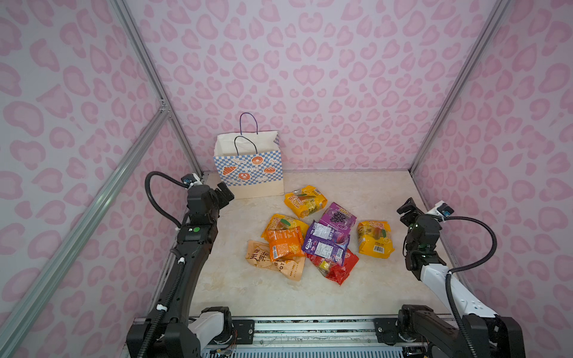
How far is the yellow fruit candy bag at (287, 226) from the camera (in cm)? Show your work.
Real size ≈ 18.3 cm
Edges: (266, 226), (308, 226)
Size in the image = 308 - 266 = 42 px
Focal length ≈ 220 px
Distance = focal length × real size / size in the image = 220 × 18.3 / 42 = 95.9 cm
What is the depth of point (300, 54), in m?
0.835
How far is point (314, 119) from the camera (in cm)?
103.2
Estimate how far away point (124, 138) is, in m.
0.738
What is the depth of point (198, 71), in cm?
86.3
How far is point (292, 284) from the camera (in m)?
0.848
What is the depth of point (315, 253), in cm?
85.9
